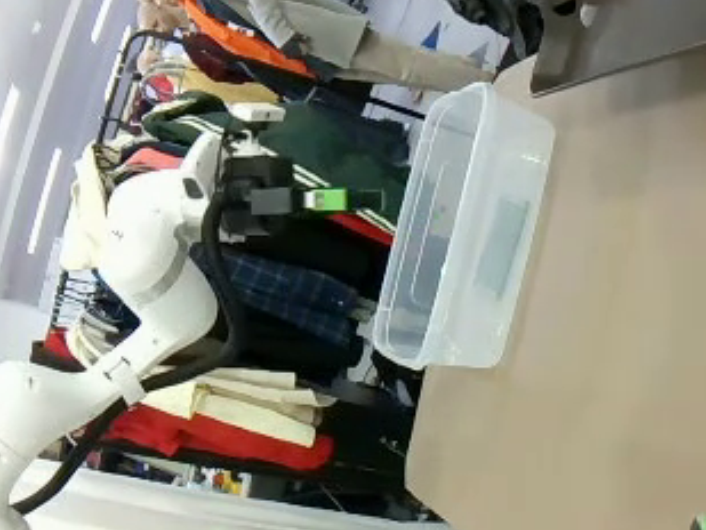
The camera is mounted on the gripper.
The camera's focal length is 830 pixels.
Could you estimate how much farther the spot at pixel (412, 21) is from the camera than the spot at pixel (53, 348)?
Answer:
10.8ft
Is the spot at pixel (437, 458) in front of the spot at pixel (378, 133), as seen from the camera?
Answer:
yes
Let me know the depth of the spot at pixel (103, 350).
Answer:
6.8ft
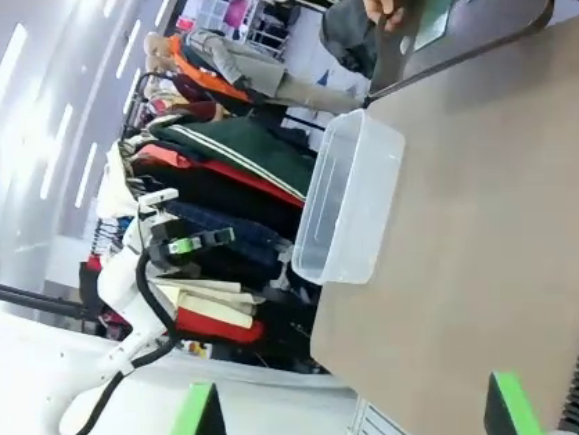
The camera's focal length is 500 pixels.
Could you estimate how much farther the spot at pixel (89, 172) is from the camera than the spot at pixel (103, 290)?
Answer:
20.5ft
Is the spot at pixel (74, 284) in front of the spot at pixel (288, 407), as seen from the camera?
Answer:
no
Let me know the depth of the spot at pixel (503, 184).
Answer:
2.0ft
